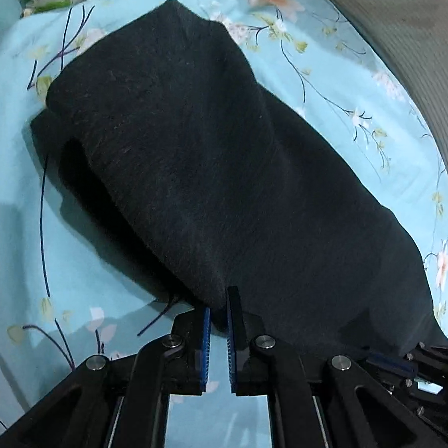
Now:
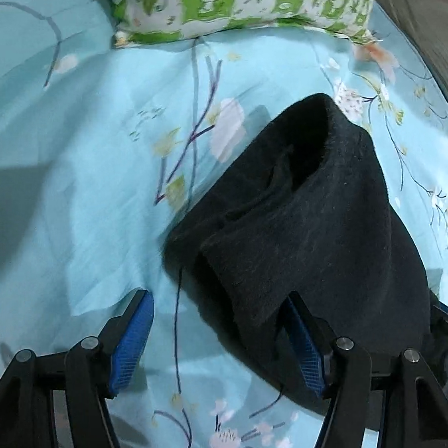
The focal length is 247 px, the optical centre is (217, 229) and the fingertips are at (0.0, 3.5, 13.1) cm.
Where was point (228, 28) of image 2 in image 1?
out of view
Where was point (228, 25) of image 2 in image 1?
out of view
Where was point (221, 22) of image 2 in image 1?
out of view
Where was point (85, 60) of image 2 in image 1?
out of view
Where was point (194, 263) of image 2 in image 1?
[62, 150]
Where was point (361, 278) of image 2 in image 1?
[240, 152]
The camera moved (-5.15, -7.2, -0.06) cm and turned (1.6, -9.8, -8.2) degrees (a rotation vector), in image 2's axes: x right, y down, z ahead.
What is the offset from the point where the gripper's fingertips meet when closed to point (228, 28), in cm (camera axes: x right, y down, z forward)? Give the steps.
Same point in image 1: out of view, so can't triangulate
Estimated depth: about 15.6 cm
Right of the camera: about 0.9 cm
Down from the camera: about -16.9 cm
From the fingertips = (right, down, depth) - fingertips = (0.9, -16.9, 15.6) - (0.0, 3.5, 13.1) = (0.9, -20.4, 2.5) cm
If I closed now, would that point be between the fingertips? no
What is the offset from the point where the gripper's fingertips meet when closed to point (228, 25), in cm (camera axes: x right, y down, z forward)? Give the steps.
Same point in image 1: out of view, so can't triangulate
Estimated depth: about 14.9 cm
Right of the camera: about 0.9 cm
Down from the camera: about -16.6 cm
From the fingertips = (right, down, depth) - fingertips = (0.9, -16.6, 14.9) - (0.0, 3.5, 13.1) = (0.9, -20.1, 1.8) cm
If I closed now, would that point be between the fingertips? no
